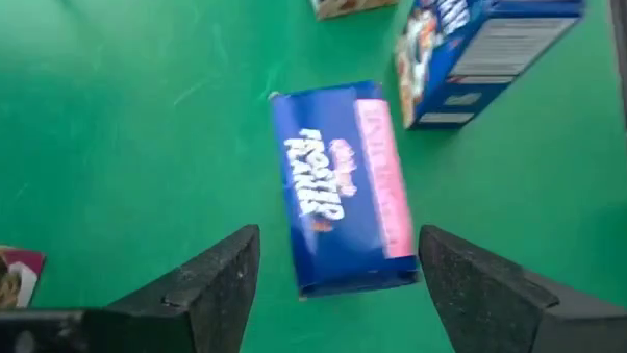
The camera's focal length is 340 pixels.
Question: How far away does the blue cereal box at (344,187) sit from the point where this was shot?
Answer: Approx. 11.0 cm

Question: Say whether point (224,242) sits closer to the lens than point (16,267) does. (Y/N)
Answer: Y

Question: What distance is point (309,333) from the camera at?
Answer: Approx. 21.1 cm

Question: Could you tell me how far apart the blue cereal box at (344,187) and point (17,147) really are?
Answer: Approx. 25.7 cm

